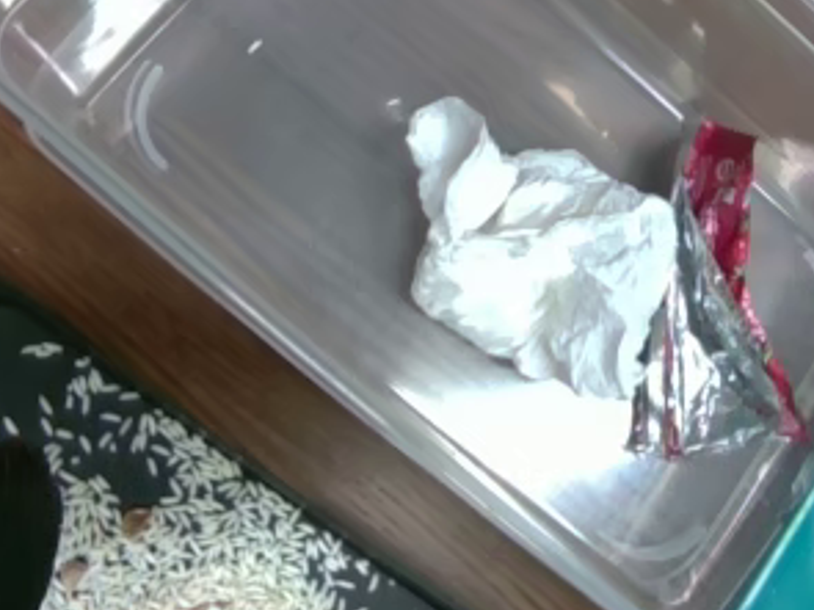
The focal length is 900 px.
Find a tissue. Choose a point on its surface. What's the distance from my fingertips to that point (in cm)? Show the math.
Where the fingertips would meet: at (479, 491), depth ≈ 9.5 cm
Tissue: at (550, 241), depth ≈ 31.5 cm
Ahead = object depth - fingertip depth = 31.5 - 9.5 = 22.0 cm
Right of the fingertips ≈ 2.3 cm
Down from the fingertips ≈ -1.0 cm
Distance = sqrt(ahead^2 + right^2 + down^2) = sqrt(22.0^2 + 2.3^2 + (-1.0)^2) = 22.1 cm
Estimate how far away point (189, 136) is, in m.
0.328
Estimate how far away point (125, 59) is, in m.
0.323
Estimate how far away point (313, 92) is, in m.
0.343
